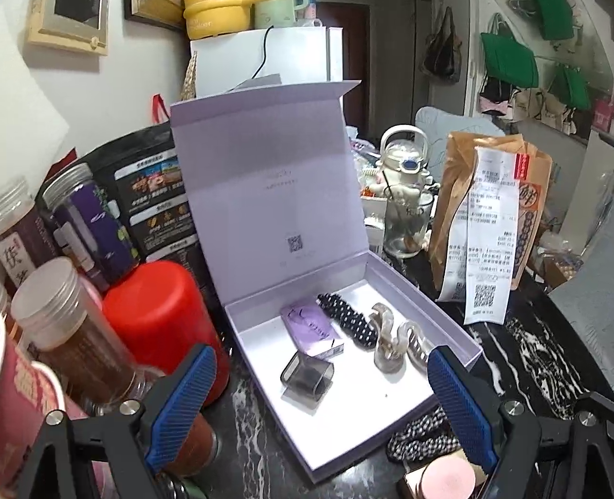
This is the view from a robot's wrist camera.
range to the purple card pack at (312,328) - 14.1 inches.
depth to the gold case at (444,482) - 6.3 inches.
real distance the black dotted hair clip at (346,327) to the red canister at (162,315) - 9.1 inches.
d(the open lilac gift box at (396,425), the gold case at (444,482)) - 3.1 inches.
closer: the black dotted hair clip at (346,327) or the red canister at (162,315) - The red canister.
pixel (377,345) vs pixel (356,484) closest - Pixel (356,484).
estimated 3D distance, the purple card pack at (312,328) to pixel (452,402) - 11.3 inches.
